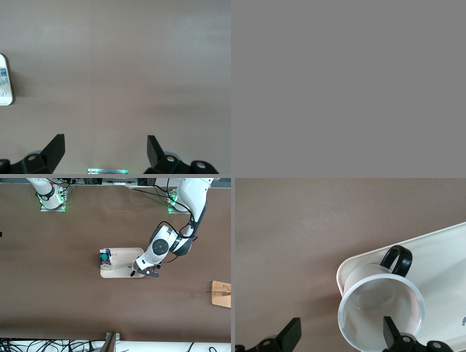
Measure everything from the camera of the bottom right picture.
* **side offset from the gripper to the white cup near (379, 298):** 5.7 cm right
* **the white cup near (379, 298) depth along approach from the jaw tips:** 7.3 cm
